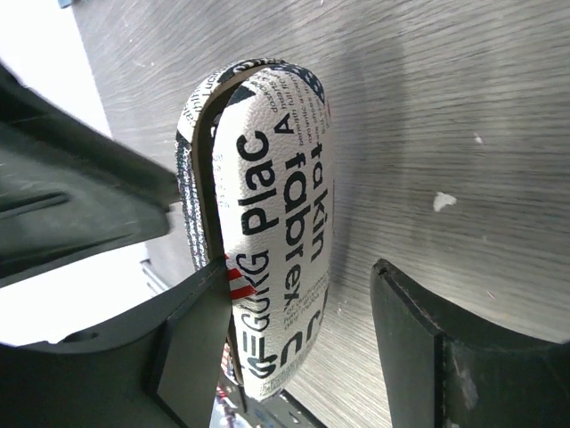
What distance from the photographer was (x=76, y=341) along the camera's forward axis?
69 millimetres

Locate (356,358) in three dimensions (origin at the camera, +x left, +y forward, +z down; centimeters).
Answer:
(-4.2, 22.1, 8.4)

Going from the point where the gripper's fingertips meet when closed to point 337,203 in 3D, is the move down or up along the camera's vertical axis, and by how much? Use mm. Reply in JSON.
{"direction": "up", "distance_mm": 25}

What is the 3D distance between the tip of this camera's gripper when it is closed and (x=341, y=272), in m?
0.065

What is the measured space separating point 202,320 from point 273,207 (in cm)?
4.0

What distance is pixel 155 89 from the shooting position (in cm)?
37.2

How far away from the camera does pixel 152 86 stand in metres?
0.377

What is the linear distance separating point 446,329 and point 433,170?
7.7 centimetres

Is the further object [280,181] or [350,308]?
[350,308]

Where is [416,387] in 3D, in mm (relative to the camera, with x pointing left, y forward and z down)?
(-31, 87, 40)

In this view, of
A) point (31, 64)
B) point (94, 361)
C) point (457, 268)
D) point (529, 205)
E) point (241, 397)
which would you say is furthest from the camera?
point (31, 64)

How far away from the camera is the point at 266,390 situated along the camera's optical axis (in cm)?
16.4

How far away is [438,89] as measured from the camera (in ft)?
0.418

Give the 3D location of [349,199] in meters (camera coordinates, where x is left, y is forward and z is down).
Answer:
(-0.031, 0.184, -0.007)

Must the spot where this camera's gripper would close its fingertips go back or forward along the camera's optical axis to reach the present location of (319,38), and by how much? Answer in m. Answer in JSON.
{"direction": "forward", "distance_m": 0.019}

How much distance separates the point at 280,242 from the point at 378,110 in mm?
68

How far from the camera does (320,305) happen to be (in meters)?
0.167

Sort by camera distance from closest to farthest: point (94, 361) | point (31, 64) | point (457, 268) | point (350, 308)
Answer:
point (94, 361)
point (457, 268)
point (350, 308)
point (31, 64)

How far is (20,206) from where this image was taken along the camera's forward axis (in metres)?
0.137

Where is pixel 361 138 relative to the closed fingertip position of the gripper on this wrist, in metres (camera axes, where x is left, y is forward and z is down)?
(-0.027, 0.016, -0.052)

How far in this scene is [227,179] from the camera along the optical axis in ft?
0.372

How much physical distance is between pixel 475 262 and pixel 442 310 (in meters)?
0.056

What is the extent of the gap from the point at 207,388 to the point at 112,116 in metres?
0.548

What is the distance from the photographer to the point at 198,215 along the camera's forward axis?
12.6 centimetres

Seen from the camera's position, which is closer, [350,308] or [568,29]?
[568,29]

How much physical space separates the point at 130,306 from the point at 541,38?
778mm

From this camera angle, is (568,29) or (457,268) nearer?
(568,29)
